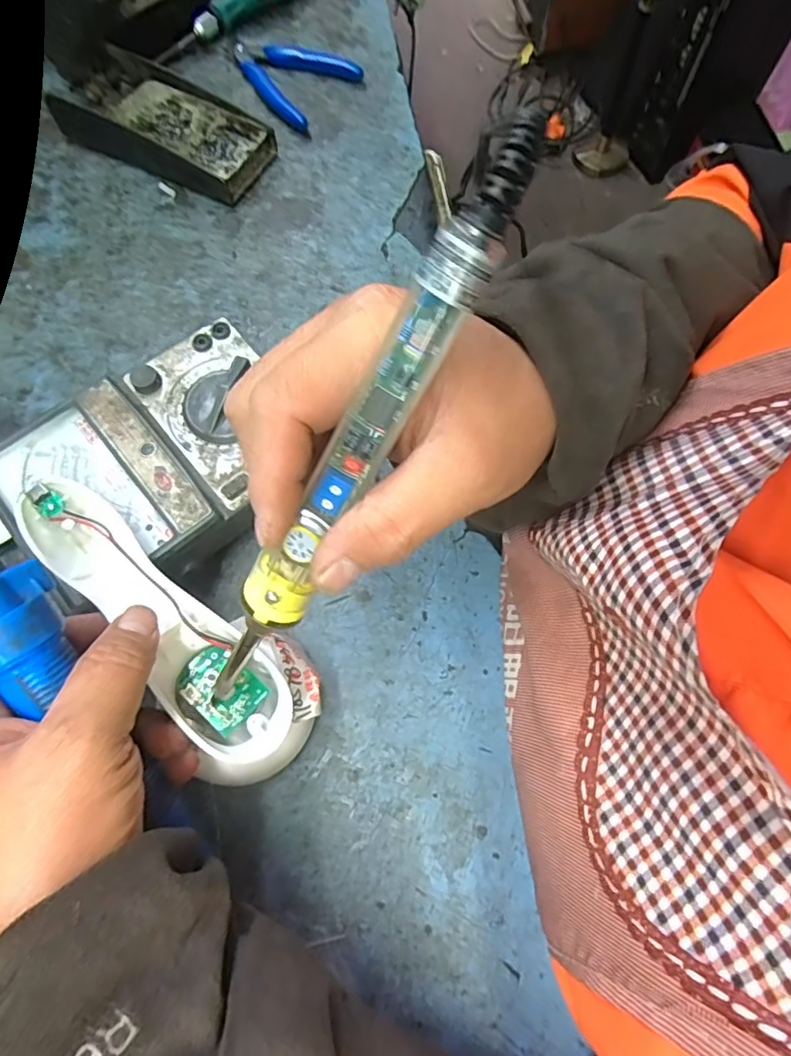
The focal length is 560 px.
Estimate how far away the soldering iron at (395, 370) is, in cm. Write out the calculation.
Opposite edges: (546, 106), (218, 699)
True size across the line of sight ≈ 21.5 cm
Size in the image = sqrt((546 - 218)^2 + (699 - 106)^2) = 678 px
Distance from the camera = focal length * true size / size in the image = 560 * 21.5 / 678 = 17.8 cm
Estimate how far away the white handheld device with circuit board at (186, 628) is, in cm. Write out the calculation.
Opposite edges: (64, 478), (281, 771)
True size across the line of sight ≈ 17.2 cm
Size in the image = sqrt((281 - 64)^2 + (771 - 478)^2) = 365 px
Distance from the camera = focal length * true size / size in the image = 560 * 17.2 / 365 = 26.4 cm
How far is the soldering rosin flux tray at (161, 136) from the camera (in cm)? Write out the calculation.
Opposite edges: (49, 91), (258, 180)
True size across the line of sight ≈ 17.5 cm
Size in the image = sqrt((258 - 49)^2 + (180 - 91)^2) = 227 px
Distance from the camera = focal length * true size / size in the image = 560 * 17.5 / 227 = 43.2 cm
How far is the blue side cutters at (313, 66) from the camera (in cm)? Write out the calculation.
Opposite edges: (241, 73), (364, 73)
True size across the line of sight ≈ 10.4 cm
Size in the image = 364 - 241 = 123 px
Distance from the camera = focal length * true size / size in the image = 560 * 10.4 / 123 = 47.3 cm
